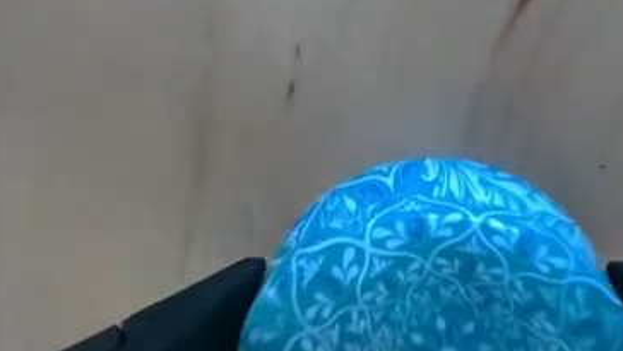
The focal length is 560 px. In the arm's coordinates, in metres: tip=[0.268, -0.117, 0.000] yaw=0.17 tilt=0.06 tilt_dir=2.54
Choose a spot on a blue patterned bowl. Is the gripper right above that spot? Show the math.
Blue patterned bowl: at (439, 322)
Going straight down, the gripper lands at: (432, 283)
Error right in the image: about -0.002 m
Error up in the image: about 0.008 m, after correcting for the viewing angle (in raw pixels, the point is below the landing spot)
Image right, in the arm's axes = (cos(yaw), sin(yaw)) = (cos(0.17), sin(0.17)) = (0.986, 0.169)
Image up, in the arm's axes = (-sin(yaw), cos(yaw)) = (-0.169, 0.986)
Move = error right * image right + error up * image up = -0.002 * (0.986, 0.169) + 0.008 * (-0.169, 0.986) = (-0.003, 0.008) m
New position = tip + move = (0.268, -0.117) + (-0.003, 0.008) = (0.265, -0.109) m
Distance to move = sqrt((-0.003)^2 + 0.008^2) = 0.009 m
Lined up (within 0.02 m)? 0.009 < 0.02, so yes
